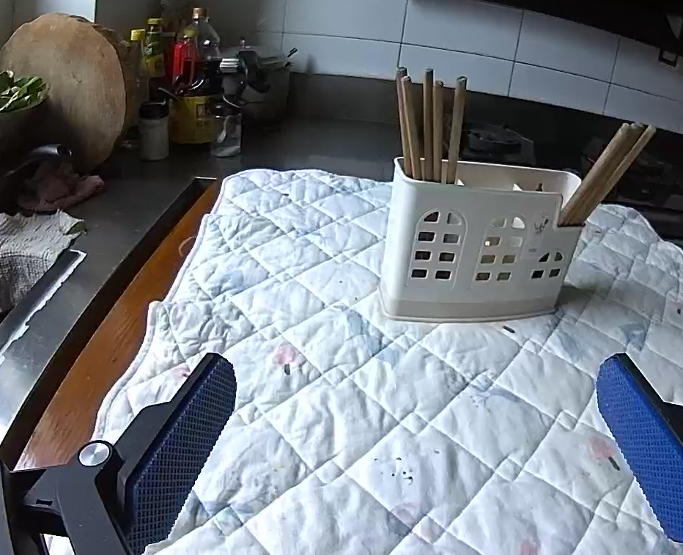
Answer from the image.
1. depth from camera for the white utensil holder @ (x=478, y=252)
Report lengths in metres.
That's 0.39 metres.
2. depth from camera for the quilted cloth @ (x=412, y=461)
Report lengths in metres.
That's 0.29 metres.
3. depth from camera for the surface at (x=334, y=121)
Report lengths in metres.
That's 1.16 metres.
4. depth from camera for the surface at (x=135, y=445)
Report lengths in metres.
That's 0.08 metres.
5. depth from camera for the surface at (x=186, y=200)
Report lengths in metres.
That's 0.72 metres.
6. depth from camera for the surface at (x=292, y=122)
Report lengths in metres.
That's 1.11 metres.
